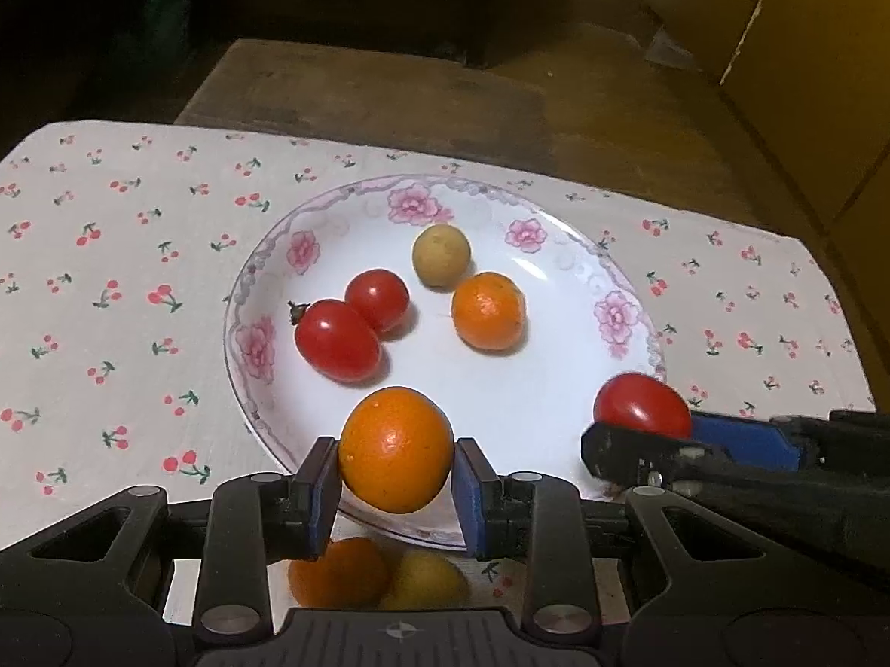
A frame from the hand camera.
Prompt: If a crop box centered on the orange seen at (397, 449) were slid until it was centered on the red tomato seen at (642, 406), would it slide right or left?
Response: Right

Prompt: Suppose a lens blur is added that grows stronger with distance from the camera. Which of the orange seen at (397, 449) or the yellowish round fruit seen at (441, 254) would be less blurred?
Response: The orange

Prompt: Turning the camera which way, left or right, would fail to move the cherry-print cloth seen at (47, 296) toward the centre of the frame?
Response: Right

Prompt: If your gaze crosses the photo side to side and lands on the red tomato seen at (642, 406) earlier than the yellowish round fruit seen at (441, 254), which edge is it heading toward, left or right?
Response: Left

